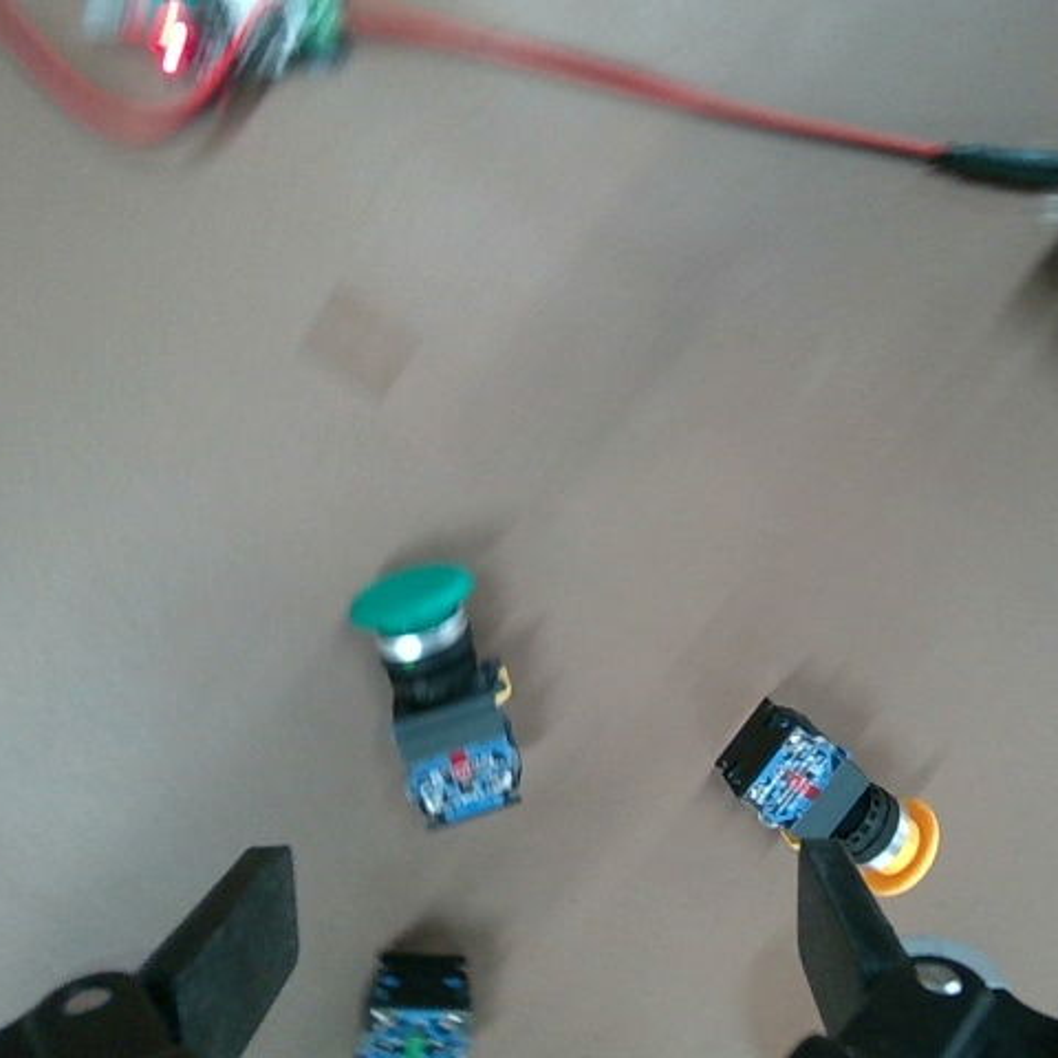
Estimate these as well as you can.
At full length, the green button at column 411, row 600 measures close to 0.038 meters.
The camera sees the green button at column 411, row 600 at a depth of 0.259 meters.
